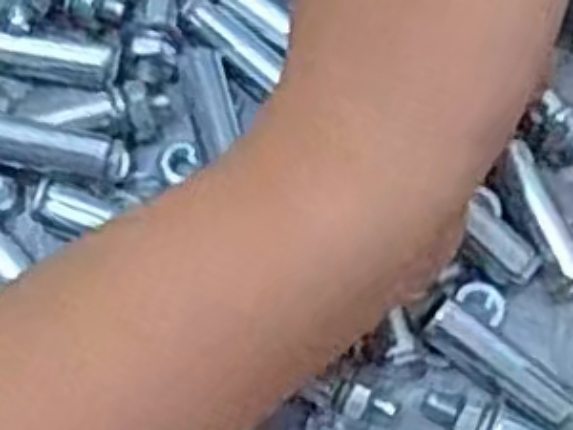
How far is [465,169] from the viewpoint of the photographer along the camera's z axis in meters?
0.221

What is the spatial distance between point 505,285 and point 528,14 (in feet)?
0.295

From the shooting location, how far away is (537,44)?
22.3 cm

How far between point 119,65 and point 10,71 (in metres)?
0.028

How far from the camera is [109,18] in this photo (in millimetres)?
308

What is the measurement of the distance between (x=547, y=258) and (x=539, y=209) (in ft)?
0.043

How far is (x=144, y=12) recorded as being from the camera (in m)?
0.304

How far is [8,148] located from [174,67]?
0.166ft

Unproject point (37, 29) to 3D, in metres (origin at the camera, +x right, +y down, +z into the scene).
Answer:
(-0.065, -0.048, 0.301)

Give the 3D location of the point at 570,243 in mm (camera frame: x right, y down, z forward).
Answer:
(70, 7, 295)

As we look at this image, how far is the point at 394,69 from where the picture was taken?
21.3 centimetres

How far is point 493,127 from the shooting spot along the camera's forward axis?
22.2cm

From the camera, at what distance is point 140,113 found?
29.2 centimetres

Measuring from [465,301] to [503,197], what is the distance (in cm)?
3.0

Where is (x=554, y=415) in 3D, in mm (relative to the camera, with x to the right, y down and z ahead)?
(63, 47, 276)

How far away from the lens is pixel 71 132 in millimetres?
290

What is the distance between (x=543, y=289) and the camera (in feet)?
0.966
